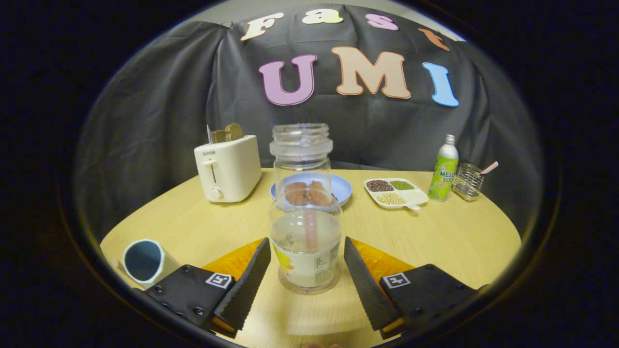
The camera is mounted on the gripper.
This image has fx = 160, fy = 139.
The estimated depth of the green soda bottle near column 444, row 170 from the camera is 279 mm.
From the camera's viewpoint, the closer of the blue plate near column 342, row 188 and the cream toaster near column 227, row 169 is the cream toaster.
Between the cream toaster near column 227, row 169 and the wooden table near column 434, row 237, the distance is 452 mm.
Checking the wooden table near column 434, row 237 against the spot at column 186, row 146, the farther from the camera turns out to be the spot at column 186, row 146.
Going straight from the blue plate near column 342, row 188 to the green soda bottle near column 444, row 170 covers 263 mm.
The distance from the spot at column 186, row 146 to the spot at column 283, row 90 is 620 mm.
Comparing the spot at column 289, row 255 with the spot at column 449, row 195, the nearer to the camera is the spot at column 289, row 255.
